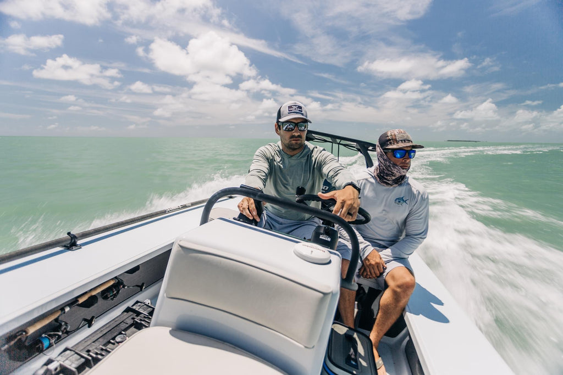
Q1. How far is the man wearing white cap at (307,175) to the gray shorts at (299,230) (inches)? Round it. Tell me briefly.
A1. The distance is about 11 inches.

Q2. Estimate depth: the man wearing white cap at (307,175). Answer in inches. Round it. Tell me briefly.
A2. The man wearing white cap at (307,175) sits about 60 inches away.

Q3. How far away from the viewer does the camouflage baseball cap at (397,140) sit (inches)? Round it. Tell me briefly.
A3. 62 inches.

